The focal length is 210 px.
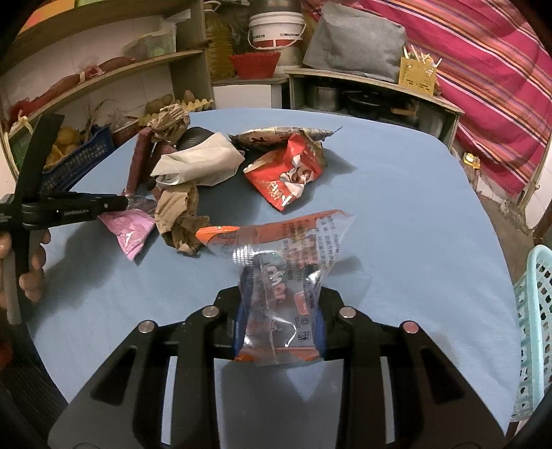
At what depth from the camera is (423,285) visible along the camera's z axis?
0.435ft

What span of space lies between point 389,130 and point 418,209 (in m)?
0.230

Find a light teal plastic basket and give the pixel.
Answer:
[531, 328]

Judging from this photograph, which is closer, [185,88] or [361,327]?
[361,327]

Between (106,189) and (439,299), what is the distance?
1.457 ft

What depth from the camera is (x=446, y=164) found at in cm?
26.1

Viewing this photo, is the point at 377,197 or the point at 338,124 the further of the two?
the point at 338,124

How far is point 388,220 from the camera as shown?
18.4 centimetres

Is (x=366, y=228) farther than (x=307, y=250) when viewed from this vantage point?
Yes

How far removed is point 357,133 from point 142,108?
0.966 m

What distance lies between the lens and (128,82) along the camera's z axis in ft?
2.062

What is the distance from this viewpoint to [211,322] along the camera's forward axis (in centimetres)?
6.9

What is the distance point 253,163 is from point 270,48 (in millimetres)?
988

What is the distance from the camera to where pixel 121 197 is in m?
0.203

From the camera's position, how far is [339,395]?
0.088 meters

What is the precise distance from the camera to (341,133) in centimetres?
32.3

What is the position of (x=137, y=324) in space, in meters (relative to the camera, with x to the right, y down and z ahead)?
(-0.105, 0.079, 0.122)

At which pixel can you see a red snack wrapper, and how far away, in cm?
(290,173), 19.9 cm

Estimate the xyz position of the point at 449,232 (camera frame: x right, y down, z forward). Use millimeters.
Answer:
(179, 13, 166)
